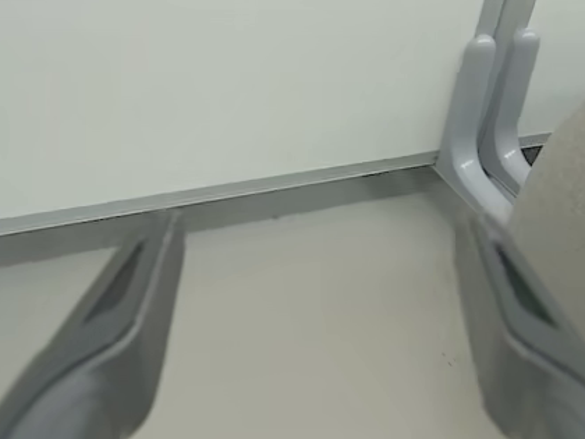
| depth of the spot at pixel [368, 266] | 78.6 cm |
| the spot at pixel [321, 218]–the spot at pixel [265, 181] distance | 10.7 cm |
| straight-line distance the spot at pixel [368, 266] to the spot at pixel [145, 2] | 38.3 cm |
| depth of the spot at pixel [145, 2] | 58.9 cm |
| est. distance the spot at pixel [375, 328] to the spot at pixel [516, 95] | 34.9 cm |
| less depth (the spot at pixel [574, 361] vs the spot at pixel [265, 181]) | The spot at pixel [574, 361] |
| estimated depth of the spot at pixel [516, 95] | 83.1 cm |
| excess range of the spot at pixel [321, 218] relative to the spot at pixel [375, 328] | 13.1 cm |
